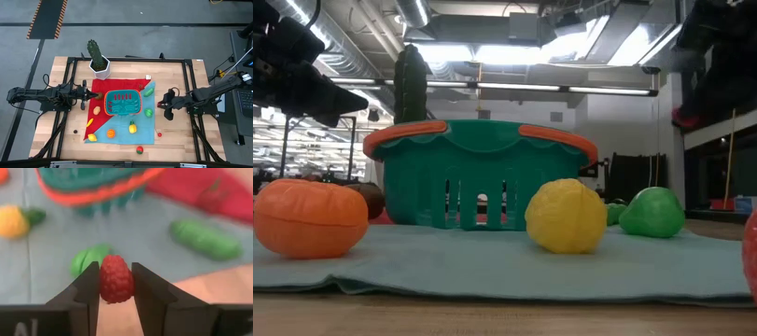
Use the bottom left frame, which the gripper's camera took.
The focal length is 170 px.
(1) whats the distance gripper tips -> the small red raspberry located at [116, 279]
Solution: approx 17 mm
